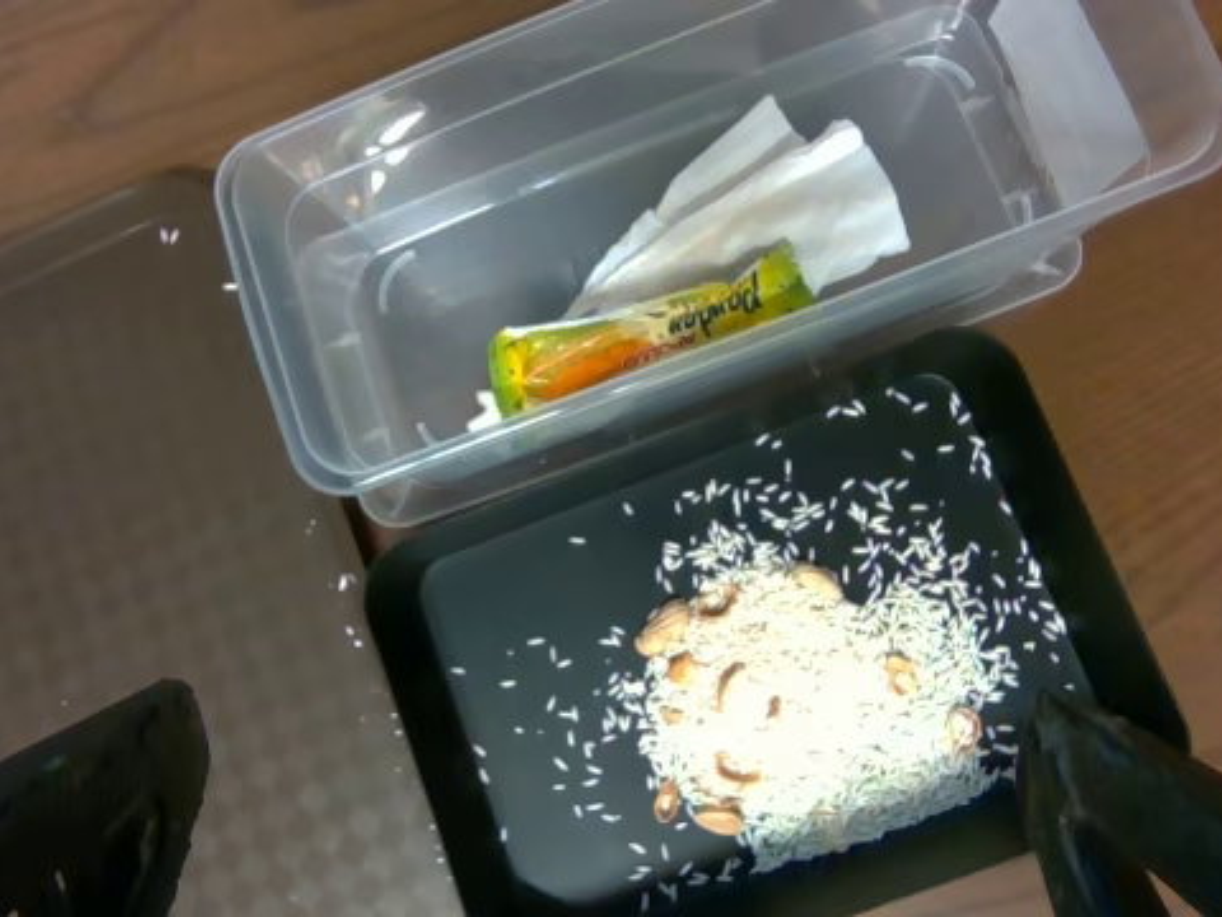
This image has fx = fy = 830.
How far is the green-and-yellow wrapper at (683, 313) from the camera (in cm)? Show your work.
Actual span ≈ 13.2 cm
Opposite edges: (492, 377), (801, 274)
Apparent span = √((801 − 492)² + (377 − 274)²) = 326 px
Distance from the camera = focal length × actual span / apparent span = 830 × 13.2 / 326 = 33.6 cm
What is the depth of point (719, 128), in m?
0.368
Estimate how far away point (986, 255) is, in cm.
28.6
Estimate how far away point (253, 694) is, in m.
0.364
